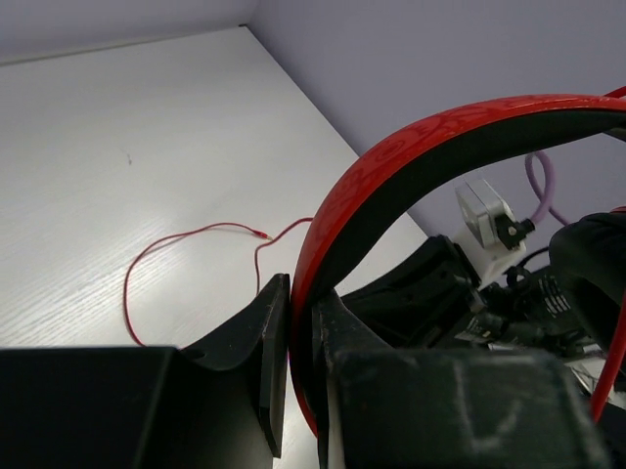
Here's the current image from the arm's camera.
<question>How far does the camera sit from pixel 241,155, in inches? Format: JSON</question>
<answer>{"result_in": 26.5}</answer>
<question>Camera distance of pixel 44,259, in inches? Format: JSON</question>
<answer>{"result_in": 17.1}</answer>
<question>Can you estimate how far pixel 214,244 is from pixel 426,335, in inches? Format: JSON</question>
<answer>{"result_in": 14.0}</answer>
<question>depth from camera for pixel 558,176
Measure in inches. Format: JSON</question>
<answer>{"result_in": 26.8}</answer>
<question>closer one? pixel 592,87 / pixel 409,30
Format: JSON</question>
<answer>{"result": "pixel 592,87"}</answer>
